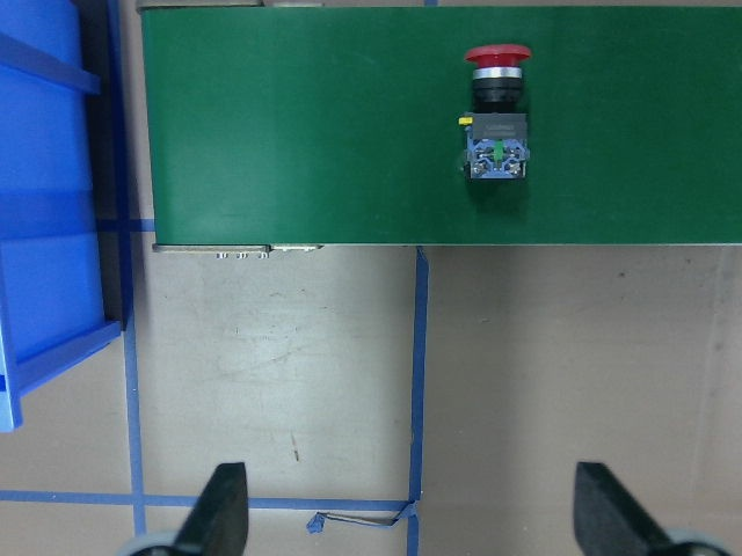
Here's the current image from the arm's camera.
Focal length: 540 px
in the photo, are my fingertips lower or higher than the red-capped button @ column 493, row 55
Lower.

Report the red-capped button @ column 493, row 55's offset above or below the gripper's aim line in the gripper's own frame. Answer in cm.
17.5cm up.

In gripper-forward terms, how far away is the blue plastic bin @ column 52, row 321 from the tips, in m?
0.205m.

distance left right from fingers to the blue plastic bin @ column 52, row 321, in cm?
23.2cm to the left.

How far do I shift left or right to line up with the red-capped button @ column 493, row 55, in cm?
5.9cm to the right.

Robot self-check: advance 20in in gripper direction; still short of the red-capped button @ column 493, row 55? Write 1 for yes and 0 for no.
0

